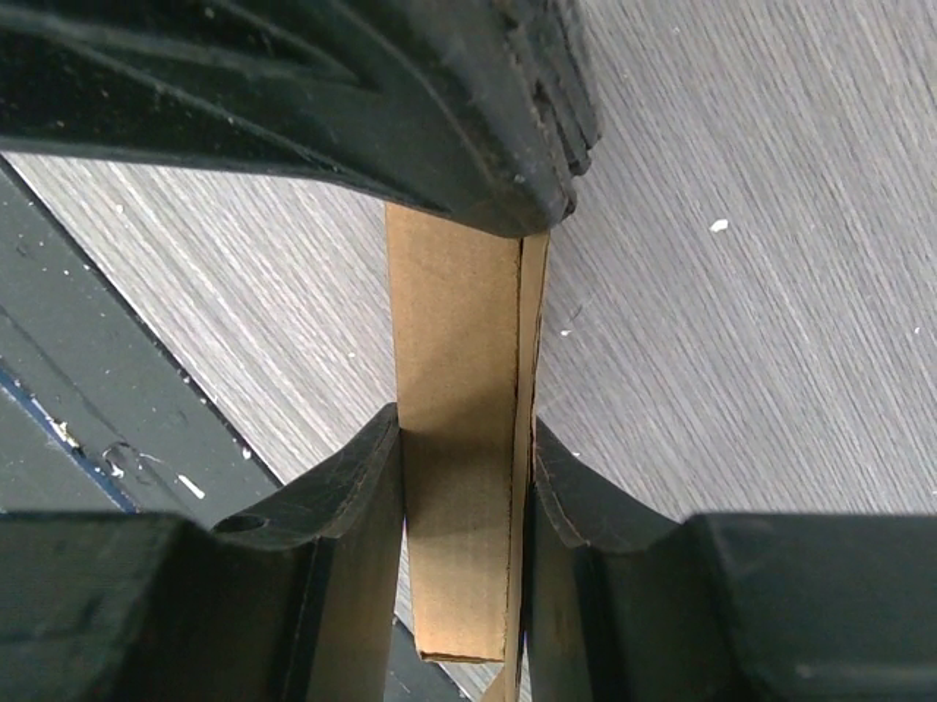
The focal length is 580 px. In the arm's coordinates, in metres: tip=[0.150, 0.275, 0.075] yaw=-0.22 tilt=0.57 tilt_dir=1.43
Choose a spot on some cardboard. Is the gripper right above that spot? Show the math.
Cardboard: pixel (466, 285)
Where the gripper would land: (460, 419)
Gap right in the image ≈ 0.003 m
Gap up in the image ≈ 0.041 m
Image right, in the arm's axes = (cos(yaw), sin(yaw)) = (cos(-0.22), sin(-0.22)) = (0.976, -0.218)
Image up, in the arm's axes = (-sin(yaw), cos(yaw)) = (0.218, 0.976)
Move = gap right × image right + gap up × image up = 0.003 × (0.976, -0.218) + 0.041 × (0.218, 0.976) = (0.012, 0.039) m
New position = tip + move = (0.150, 0.275) + (0.012, 0.039) = (0.162, 0.314) m
Length of the move = √(0.012² + 0.039²) = 0.041 m
Lined up (within 0.02 m)? 0.041 ≥ 0.02, so no
